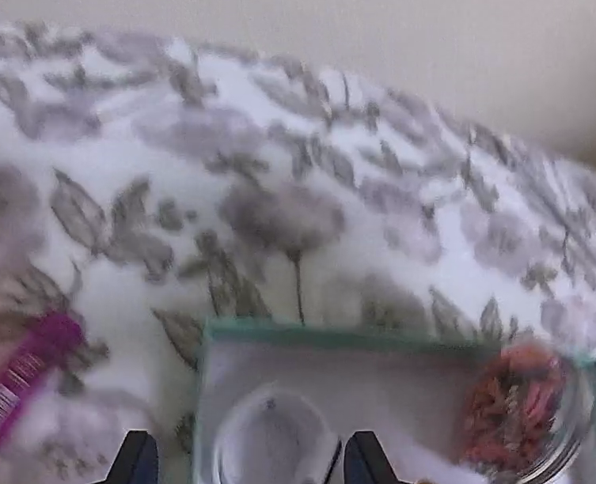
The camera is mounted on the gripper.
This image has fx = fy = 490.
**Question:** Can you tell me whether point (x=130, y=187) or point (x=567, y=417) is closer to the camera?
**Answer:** Point (x=567, y=417)

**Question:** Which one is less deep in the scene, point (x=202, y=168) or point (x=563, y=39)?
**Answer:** Point (x=202, y=168)

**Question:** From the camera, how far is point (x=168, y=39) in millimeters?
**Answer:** Approximately 335 mm

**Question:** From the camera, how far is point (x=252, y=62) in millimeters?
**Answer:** Approximately 341 mm

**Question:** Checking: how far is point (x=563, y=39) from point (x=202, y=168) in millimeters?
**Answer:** Approximately 325 mm

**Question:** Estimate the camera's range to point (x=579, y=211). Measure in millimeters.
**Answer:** Approximately 382 mm

